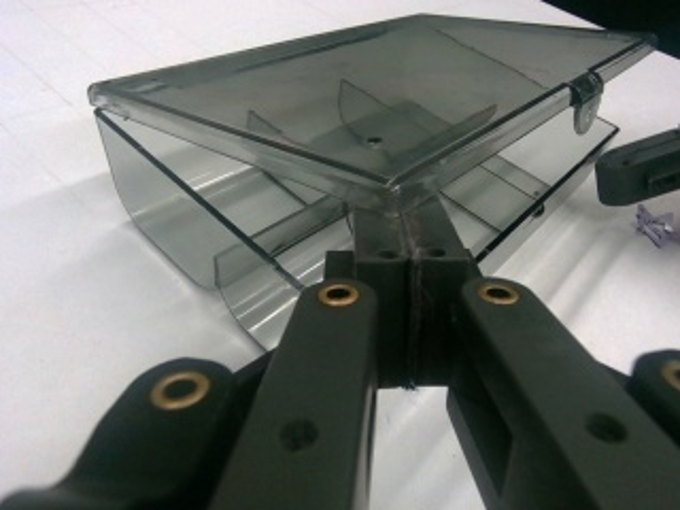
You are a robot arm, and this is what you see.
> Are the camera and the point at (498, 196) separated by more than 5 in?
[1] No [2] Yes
2
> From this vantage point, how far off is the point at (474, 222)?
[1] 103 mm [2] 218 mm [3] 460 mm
2
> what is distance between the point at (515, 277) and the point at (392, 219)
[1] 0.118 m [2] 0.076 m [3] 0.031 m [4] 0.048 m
1
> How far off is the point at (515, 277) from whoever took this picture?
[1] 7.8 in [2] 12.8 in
1
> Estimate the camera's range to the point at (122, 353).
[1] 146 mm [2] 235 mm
1
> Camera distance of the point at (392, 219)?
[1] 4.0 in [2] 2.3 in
1
